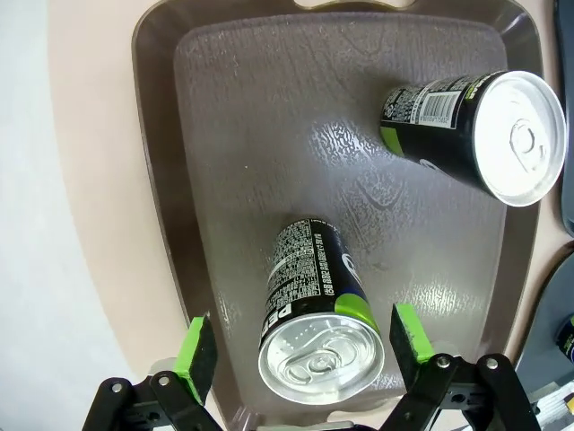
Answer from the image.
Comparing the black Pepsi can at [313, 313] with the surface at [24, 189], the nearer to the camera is the black Pepsi can at [313, 313].
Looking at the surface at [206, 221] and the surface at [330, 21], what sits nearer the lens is the surface at [330, 21].
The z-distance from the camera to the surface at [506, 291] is 10 in.
